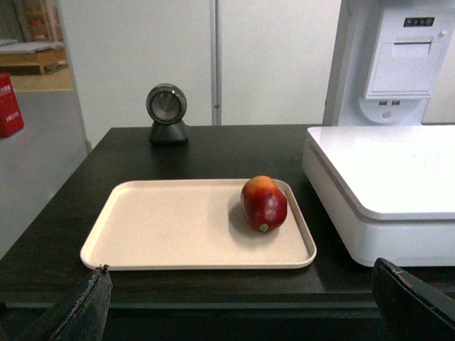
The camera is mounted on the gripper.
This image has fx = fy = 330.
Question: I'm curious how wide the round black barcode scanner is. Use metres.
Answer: 0.081 meters

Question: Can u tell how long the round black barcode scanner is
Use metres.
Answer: 0.134 meters

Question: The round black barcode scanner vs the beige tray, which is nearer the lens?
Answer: the beige tray

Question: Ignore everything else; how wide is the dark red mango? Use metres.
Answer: 0.061 meters

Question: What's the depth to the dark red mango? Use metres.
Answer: 0.430 meters

